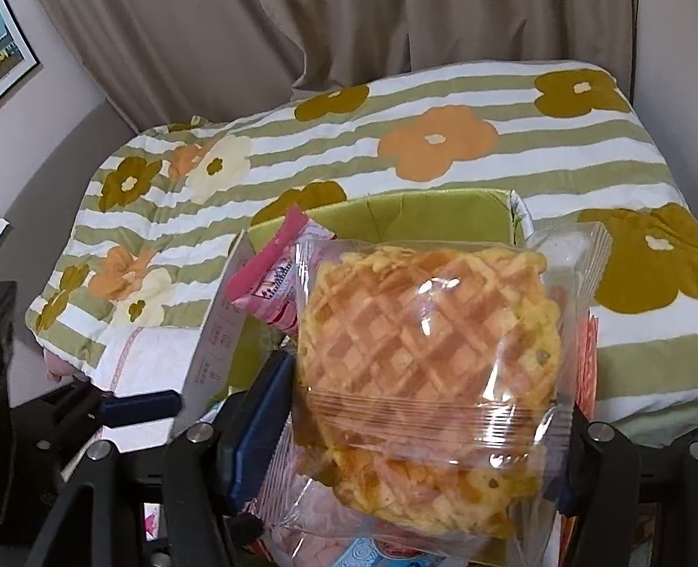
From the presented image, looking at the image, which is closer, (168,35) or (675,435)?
(675,435)

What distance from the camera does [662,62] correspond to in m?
0.57

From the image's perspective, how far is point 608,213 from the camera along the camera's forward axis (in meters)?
0.48

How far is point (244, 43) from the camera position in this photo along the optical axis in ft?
3.71

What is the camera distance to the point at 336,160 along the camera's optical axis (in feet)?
2.85

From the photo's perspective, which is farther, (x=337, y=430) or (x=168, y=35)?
(x=168, y=35)

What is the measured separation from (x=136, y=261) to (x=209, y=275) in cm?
37.8

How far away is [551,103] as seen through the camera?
70.1cm

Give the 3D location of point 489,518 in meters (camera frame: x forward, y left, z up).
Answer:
(0.079, -0.035, -0.063)

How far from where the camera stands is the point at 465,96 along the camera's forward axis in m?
0.82

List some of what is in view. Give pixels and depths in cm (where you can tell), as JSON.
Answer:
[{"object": "striped flowered blanket", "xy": [457, 133], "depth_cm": 75.1}, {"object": "waffle packet", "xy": [433, 364]}]

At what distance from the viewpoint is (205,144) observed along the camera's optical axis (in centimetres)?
121.6

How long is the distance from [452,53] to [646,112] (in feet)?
2.16

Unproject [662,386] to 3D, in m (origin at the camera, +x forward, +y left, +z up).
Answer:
(0.313, -0.366, -0.132)

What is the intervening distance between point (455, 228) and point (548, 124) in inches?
23.08

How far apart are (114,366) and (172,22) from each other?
1.33m

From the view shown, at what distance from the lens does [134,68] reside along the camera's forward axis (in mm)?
1208

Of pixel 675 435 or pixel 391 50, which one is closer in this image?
pixel 675 435
